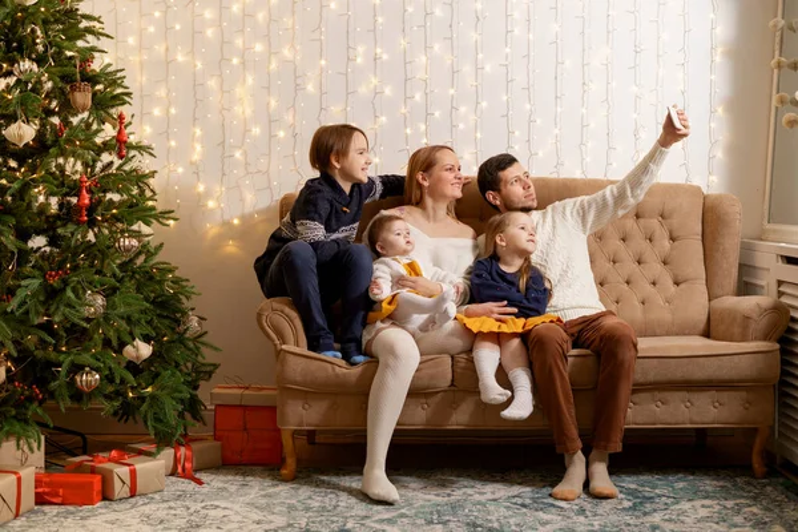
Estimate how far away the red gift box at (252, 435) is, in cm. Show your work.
Edge pixels: (213, 435), (280, 435)
True size ≈ 22.6 cm
Size in the image = 280 − 213 = 67 px
Focal length ≈ 990 px
Distance from the camera = focal length × true size ÷ size in the image = 990 × 22.6 ÷ 67 = 333.9 cm
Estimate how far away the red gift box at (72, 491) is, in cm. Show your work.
Edge pixels: (34, 488), (102, 490)
True size ≈ 19.3 cm
Size in the image = √((102 − 34)² + (490 − 488)²) = 68 px
Distance from the camera = focal length × true size ÷ size in the image = 990 × 19.3 ÷ 68 = 281.0 cm
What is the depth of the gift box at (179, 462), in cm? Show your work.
Edge pixels: (126, 449), (221, 449)
True size ≈ 30.2 cm
Size in the image = 221 − 126 = 95 px
Distance from the camera = focal length × true size ÷ size in the image = 990 × 30.2 ÷ 95 = 314.7 cm
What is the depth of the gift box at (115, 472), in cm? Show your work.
Edge pixels: (66, 462), (164, 487)
True size ≈ 30.1 cm
Size in the image = √((164 − 66)² + (487 − 462)²) = 101 px
Distance from the camera = focal length × true size ÷ size in the image = 990 × 30.1 ÷ 101 = 295.0 cm
